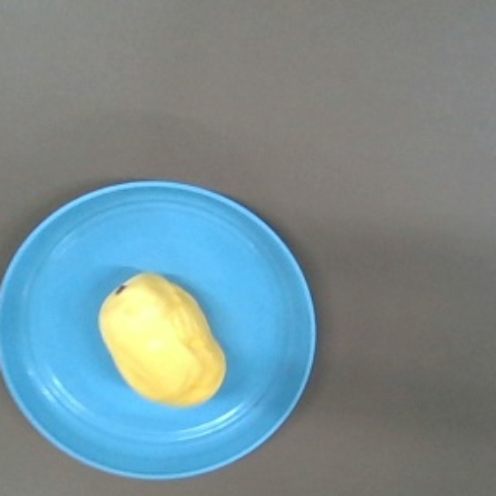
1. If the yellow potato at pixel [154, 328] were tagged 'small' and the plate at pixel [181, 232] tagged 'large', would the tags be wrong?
no
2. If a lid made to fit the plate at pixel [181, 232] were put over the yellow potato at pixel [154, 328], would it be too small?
no
